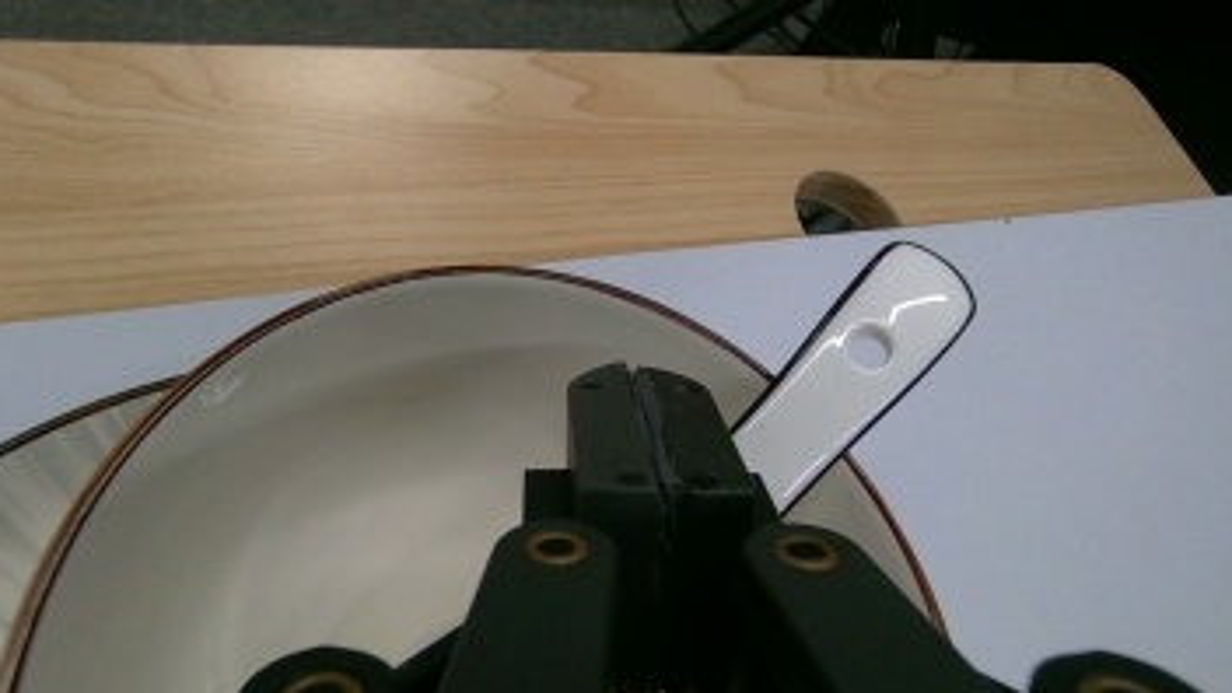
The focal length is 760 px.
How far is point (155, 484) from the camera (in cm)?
8.6
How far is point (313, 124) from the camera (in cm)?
22.8
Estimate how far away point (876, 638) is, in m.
0.060
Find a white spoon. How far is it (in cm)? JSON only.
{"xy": [845, 393], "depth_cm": 9.8}
